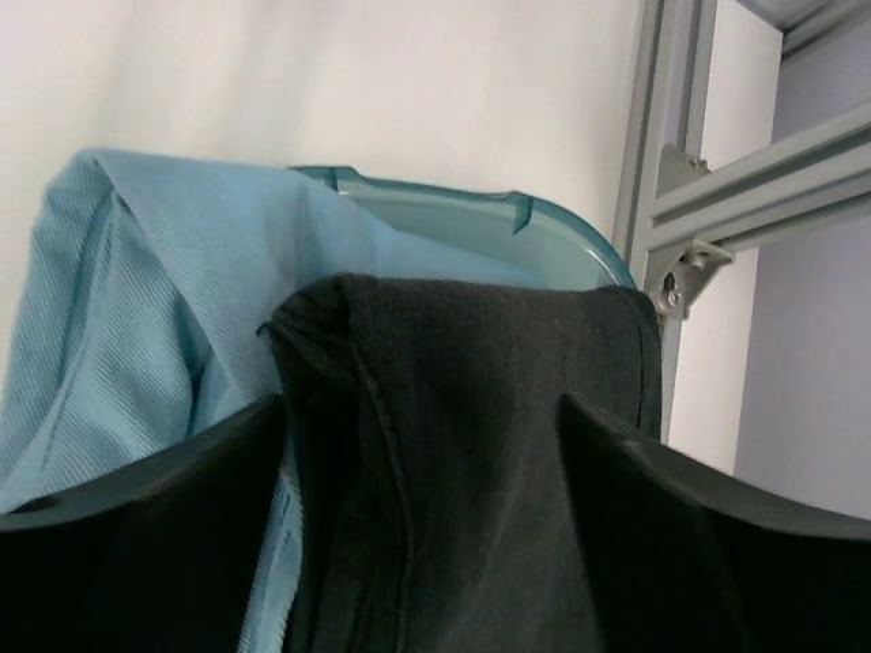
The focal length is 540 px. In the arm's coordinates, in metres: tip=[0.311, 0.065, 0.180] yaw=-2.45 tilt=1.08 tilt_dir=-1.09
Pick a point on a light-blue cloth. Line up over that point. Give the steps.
Light-blue cloth: pixel (165, 257)
Spot straight below the gripper: (422, 403)
Error right in the picture ≈ -0.070 m
Error up in the picture ≈ 0.041 m
Picture right, in the arm's axes = (cos(yaw), sin(yaw)) = (cos(-2.45), sin(-2.45)) = (-0.770, -0.638)
Picture up, in the arm's axes = (-sin(yaw), cos(yaw)) = (0.638, -0.770)
Move = error right × picture right + error up × picture up = -0.070 × (-0.770, -0.638) + 0.041 × (0.638, -0.770) = (0.080, 0.013) m
Goal = tip + move = (0.311, 0.065) + (0.080, 0.013) = (0.391, 0.078) m
Distance to move = √(0.080² + 0.013²) = 0.081 m
Already lined up (within 0.02 m)? 0.081 ≥ 0.02, so no
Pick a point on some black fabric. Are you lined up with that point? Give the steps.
Black fabric: pixel (425, 387)
Spot straight below the gripper: (422, 403)
Error right in the picture ≈ -0.002 m
Error up in the picture ≈ 0.004 m
Picture right, in the arm's axes = (cos(yaw), sin(yaw)) = (cos(-2.45), sin(-2.45)) = (-0.770, -0.638)
Picture up, in the arm's axes = (-sin(yaw), cos(yaw)) = (0.638, -0.770)
Move = error right × picture right + error up × picture up = -0.002 × (-0.770, -0.638) + 0.004 × (0.638, -0.770) = (0.004, -0.002) m
Goal = tip + move = (0.311, 0.065) + (0.004, -0.002) = (0.315, 0.063) m
Distance to move = √(0.004² + (-0.002)²) = 0.004 m
Lined up (within 0.02 m)? 0.004 < 0.02, so yes
